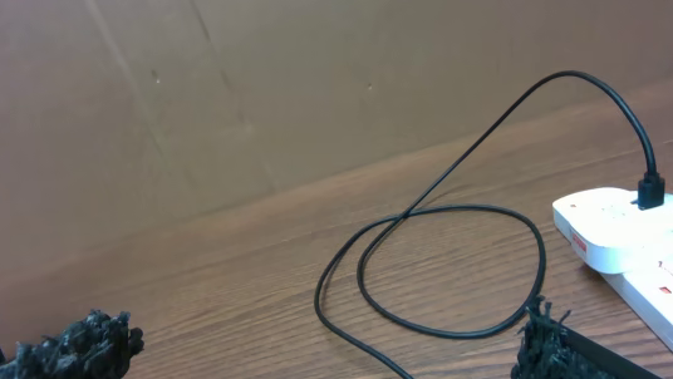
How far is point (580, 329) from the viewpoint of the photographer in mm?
287

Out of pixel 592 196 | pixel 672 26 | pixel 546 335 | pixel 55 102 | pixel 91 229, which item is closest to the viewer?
pixel 546 335

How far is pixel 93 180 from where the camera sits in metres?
0.677

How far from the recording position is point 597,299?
11.94 inches

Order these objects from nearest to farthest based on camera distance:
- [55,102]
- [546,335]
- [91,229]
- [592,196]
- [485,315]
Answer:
[546,335]
[485,315]
[592,196]
[55,102]
[91,229]

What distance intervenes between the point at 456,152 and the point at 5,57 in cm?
68.2

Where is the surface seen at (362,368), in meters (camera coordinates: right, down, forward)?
(0.020, 0.140, 0.319)

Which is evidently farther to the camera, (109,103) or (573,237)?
(109,103)

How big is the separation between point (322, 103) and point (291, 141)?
0.077 metres

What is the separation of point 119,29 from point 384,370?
1.862 ft

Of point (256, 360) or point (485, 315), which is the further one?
point (256, 360)

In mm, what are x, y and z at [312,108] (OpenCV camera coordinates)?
(-37, -121, 610)

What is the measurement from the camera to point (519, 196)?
44.4cm

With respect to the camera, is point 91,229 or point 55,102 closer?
point 55,102

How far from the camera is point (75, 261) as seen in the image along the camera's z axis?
71.4cm

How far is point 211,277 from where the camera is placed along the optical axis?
509mm

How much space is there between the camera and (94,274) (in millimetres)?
637

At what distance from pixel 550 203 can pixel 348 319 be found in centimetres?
23.5

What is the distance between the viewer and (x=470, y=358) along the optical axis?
0.295 m

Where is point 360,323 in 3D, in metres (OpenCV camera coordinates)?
(0.021, 0.118, 0.360)

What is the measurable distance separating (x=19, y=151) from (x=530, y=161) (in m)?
0.779

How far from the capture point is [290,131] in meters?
0.627
